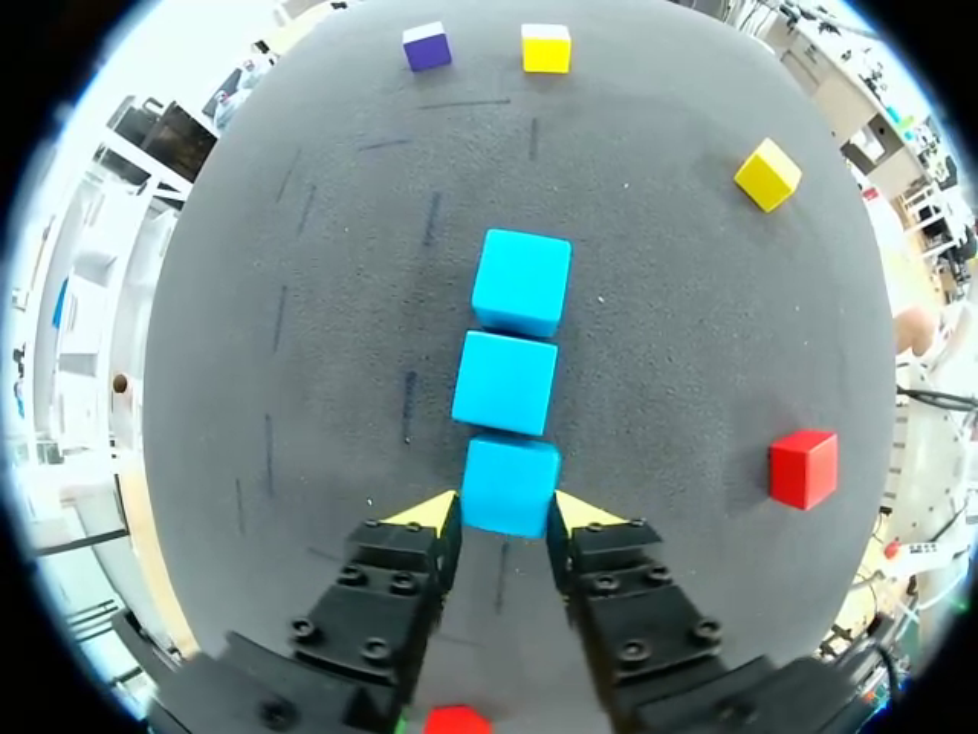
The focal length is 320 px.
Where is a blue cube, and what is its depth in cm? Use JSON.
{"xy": [524, 268], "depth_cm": 10.5}
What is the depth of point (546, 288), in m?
0.103
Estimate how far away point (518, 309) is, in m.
0.103
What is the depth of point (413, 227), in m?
0.139
